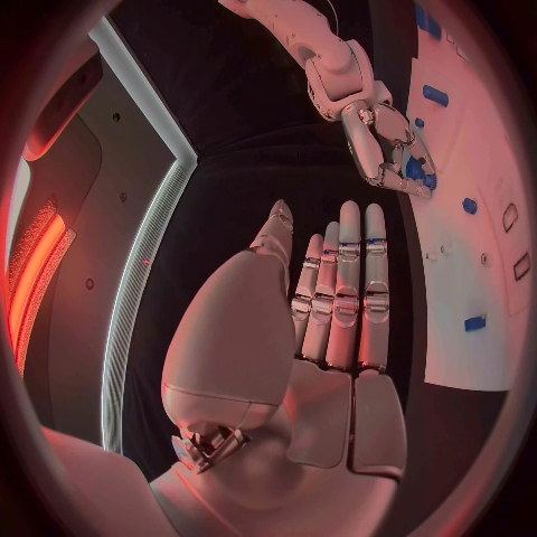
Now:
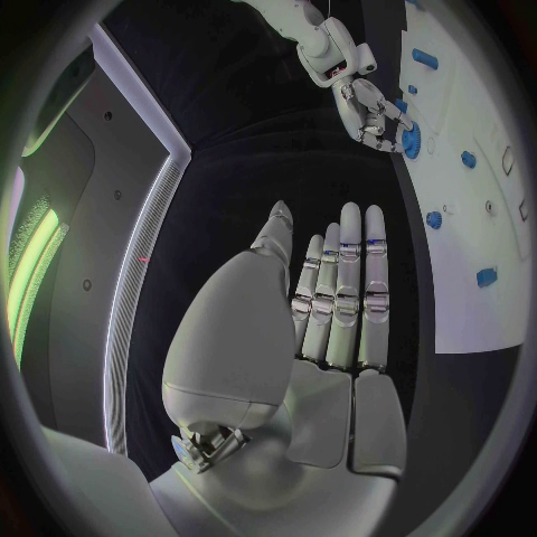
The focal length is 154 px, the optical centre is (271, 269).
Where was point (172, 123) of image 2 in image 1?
[180, 128]
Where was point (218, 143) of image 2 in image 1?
[224, 152]
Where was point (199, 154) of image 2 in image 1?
[205, 161]
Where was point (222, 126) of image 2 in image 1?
[228, 135]
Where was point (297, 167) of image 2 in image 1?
[300, 182]
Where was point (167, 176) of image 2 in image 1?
[172, 180]
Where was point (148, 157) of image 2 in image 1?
[154, 161]
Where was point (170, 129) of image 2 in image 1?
[177, 134]
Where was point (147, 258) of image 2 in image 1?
[150, 261]
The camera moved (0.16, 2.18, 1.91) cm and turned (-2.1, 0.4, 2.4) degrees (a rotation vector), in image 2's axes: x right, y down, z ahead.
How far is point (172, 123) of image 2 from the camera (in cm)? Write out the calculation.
Match in image 1: (180, 128)
Lens distortion: too large to triangulate
Estimated depth ≈ 109.8 cm
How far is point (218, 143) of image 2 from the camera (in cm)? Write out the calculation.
Match in image 1: (224, 152)
Lens distortion: too large to triangulate
Estimated depth ≈ 123.1 cm
